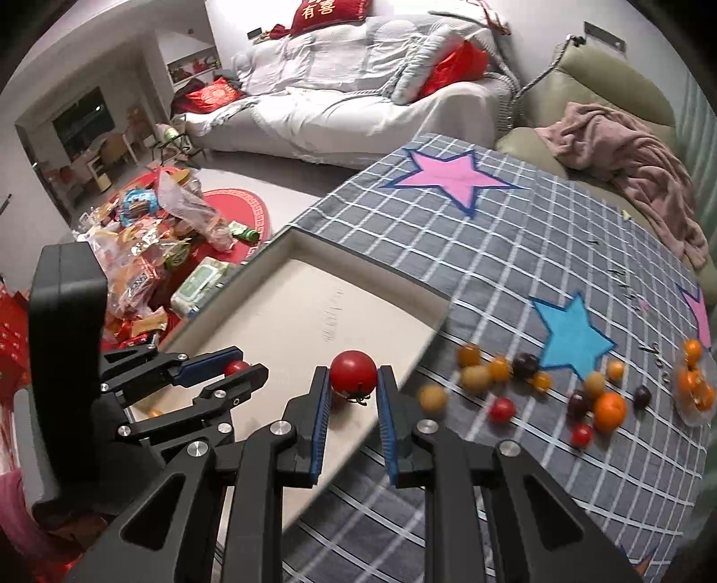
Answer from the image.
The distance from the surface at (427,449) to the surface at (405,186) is 410 mm.
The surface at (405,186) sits 403 mm from the camera.
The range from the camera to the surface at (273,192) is 1506 mm.
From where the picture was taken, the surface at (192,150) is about 2131 mm away.
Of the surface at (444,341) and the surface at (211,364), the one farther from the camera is the surface at (444,341).
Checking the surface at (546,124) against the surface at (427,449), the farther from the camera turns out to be the surface at (546,124).
